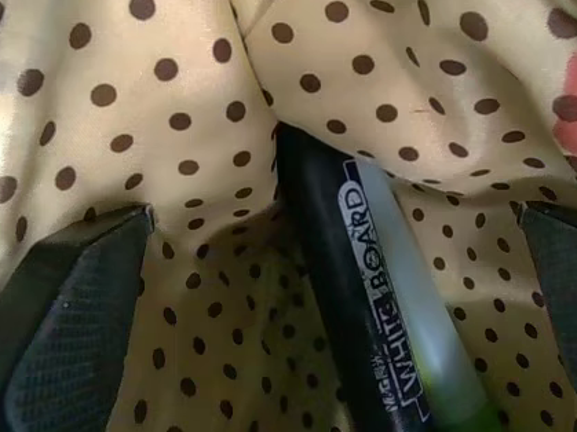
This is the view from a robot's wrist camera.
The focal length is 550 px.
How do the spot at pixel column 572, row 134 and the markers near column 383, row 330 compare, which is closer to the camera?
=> the spot at pixel column 572, row 134
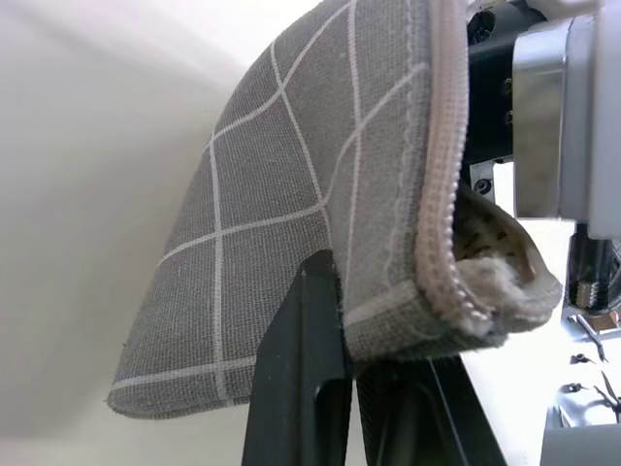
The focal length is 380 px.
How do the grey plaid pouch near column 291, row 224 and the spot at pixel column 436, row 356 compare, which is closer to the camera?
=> the spot at pixel column 436, row 356
